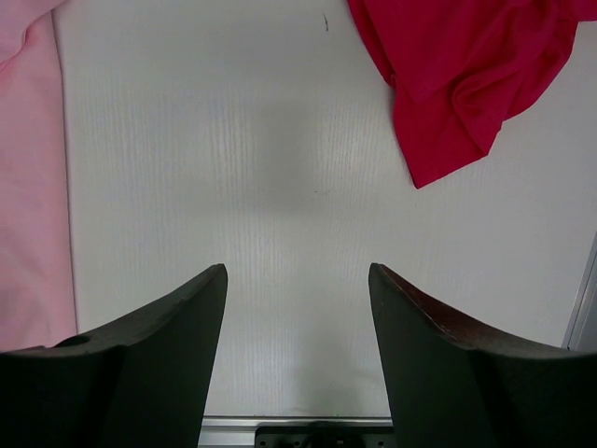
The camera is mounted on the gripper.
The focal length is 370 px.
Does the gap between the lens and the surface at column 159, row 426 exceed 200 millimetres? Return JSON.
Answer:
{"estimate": false}
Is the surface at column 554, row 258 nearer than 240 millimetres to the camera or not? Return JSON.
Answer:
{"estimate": false}
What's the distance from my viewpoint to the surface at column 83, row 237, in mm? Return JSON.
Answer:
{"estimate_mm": 348}
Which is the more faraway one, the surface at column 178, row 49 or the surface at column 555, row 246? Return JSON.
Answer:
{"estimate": "surface at column 555, row 246"}
